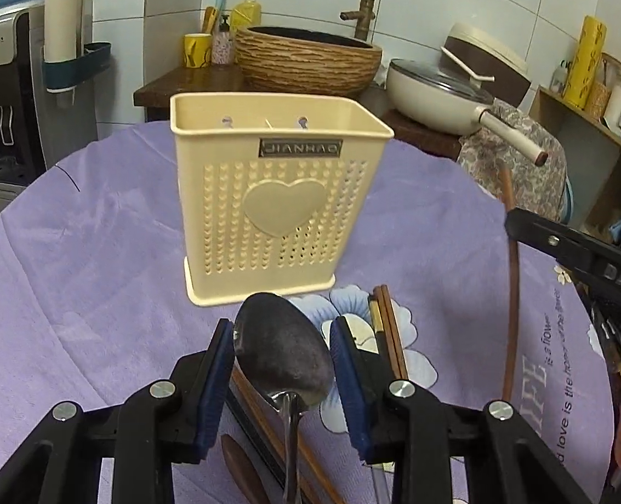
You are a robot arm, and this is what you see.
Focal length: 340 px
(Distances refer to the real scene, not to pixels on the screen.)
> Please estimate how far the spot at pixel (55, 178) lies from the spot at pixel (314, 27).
It's about 94 cm.
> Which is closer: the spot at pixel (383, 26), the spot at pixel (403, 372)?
The spot at pixel (403, 372) is nearer the lens.
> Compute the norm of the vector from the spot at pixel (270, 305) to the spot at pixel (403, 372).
Estimated: 17 cm.
